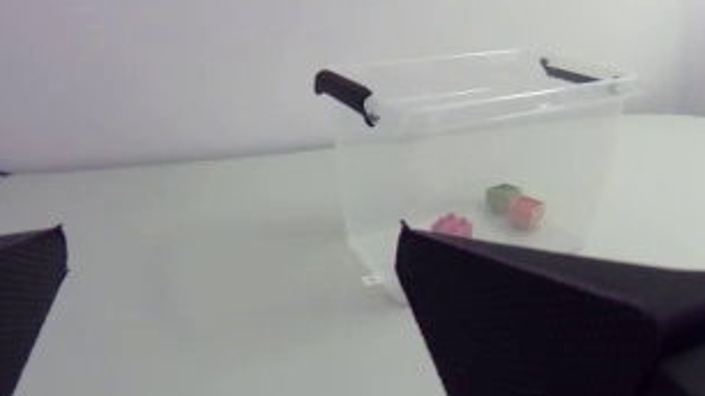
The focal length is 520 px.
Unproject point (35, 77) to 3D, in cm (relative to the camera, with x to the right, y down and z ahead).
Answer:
(-46.4, -17.0, 65.2)

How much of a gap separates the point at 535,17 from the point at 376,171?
1.939 feet

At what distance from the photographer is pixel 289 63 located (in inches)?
29.69

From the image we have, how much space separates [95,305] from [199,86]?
40.6 cm

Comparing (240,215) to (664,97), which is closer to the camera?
(240,215)

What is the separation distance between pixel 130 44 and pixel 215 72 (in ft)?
0.436

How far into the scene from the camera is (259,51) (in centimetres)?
73.4

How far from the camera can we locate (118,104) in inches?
27.83

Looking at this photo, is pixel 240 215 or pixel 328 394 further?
pixel 240 215

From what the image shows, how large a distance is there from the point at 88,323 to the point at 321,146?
19.61 inches

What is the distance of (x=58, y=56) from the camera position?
2.134ft

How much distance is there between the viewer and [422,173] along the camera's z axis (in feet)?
1.300

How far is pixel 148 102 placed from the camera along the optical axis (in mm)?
718

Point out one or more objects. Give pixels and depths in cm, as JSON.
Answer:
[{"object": "container", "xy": [482, 109], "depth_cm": 36.6}]

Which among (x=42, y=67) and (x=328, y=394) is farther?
(x=42, y=67)

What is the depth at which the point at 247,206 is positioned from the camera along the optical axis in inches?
24.77

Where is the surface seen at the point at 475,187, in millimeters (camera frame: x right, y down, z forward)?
(102, -6, 424)

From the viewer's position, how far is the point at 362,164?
451 mm
